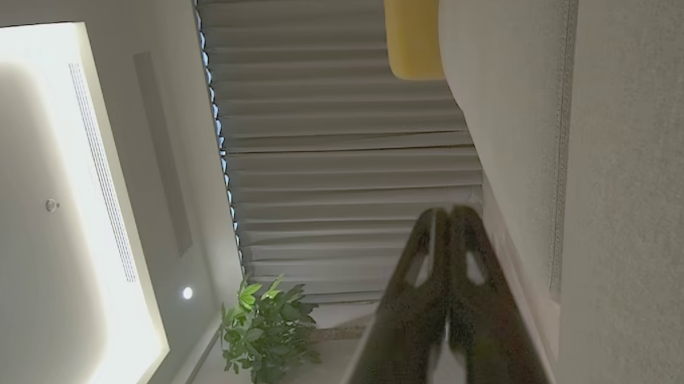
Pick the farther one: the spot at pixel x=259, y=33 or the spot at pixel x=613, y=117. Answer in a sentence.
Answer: Looking at the spot at pixel x=259, y=33 and the spot at pixel x=613, y=117, the one further back is the spot at pixel x=259, y=33.
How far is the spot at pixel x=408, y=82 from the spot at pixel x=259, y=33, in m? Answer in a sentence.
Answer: Measured in 3D, the distance from the spot at pixel x=408, y=82 to the spot at pixel x=259, y=33 is 1.09 metres.
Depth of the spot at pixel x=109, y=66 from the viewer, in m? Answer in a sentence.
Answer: Seen from the camera, the spot at pixel x=109, y=66 lies at a depth of 3.19 metres.
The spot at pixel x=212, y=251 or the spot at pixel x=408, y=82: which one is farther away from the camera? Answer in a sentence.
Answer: For the spot at pixel x=212, y=251 versus the spot at pixel x=408, y=82, the deeper object is the spot at pixel x=212, y=251.
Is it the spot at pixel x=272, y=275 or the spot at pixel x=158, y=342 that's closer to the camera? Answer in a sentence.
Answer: Between the spot at pixel x=272, y=275 and the spot at pixel x=158, y=342, the one that comes first in depth is the spot at pixel x=158, y=342.
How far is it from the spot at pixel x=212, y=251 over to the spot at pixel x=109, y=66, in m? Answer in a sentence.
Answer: Going straight from the spot at pixel x=212, y=251 to the spot at pixel x=109, y=66 covers 1.69 metres.
